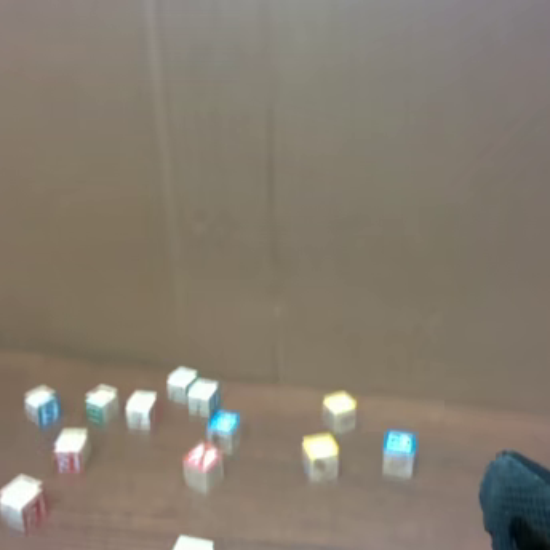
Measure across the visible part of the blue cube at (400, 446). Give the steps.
True size ~ 4.7 cm
Endpoints: (400, 430), (400, 478)
Size in pixels = 478 - 430 = 48 px
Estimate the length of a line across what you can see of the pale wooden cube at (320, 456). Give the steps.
True size ~ 4.5 cm
Endpoints: (320, 434), (320, 480)
Size in pixels = 480 - 434 = 46 px
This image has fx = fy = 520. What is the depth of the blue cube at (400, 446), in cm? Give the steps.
Depth = focal length * true size / size in pixels = 520 * 4.7 / 48 = 50.9 cm
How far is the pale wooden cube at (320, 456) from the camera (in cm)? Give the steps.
Depth = focal length * true size / size in pixels = 520 * 4.5 / 46 = 50.9 cm
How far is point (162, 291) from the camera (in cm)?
72.5
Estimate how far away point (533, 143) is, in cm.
52.7
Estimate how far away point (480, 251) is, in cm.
57.7
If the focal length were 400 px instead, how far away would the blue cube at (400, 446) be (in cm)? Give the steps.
Depth = focal length * true size / size in pixels = 400 * 4.7 / 48 = 39.2 cm
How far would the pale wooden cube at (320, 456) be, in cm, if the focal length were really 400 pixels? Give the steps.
Depth = focal length * true size / size in pixels = 400 * 4.5 / 46 = 39.1 cm
